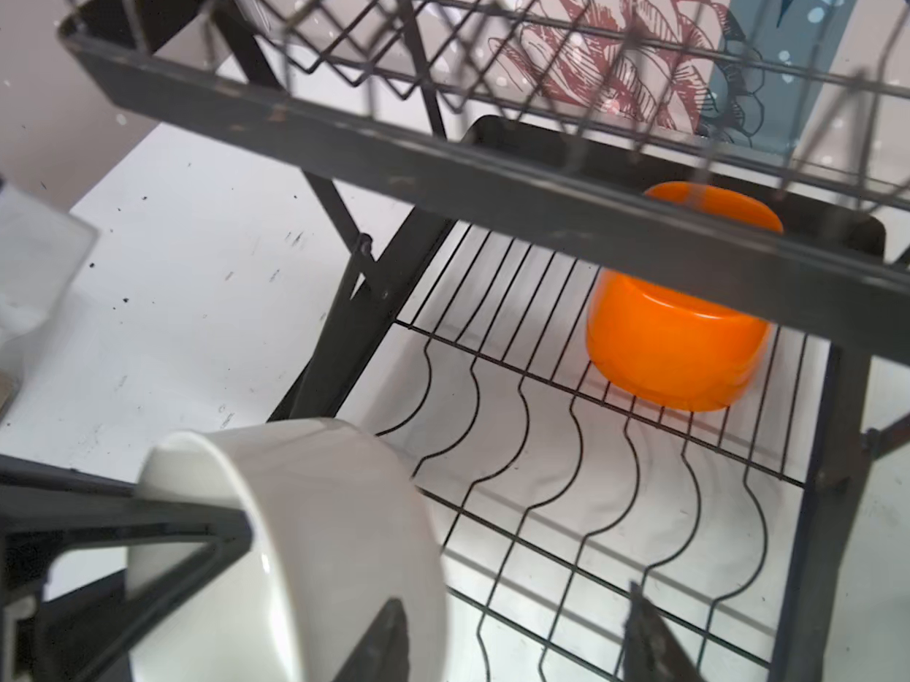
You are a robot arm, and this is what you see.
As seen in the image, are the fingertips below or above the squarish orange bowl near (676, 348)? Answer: below
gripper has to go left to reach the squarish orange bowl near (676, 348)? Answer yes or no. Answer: no
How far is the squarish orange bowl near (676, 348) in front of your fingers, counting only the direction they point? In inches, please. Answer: around 7 inches
